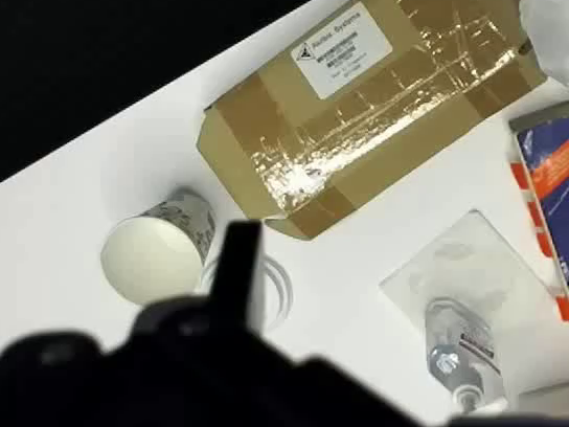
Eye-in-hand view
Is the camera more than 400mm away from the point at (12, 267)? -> yes
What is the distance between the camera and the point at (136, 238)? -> 658mm
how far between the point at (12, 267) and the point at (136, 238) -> 226mm
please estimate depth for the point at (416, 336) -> 765mm
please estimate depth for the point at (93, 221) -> 785mm
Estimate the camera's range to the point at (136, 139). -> 751mm
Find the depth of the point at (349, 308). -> 768mm
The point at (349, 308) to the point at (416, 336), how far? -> 72mm
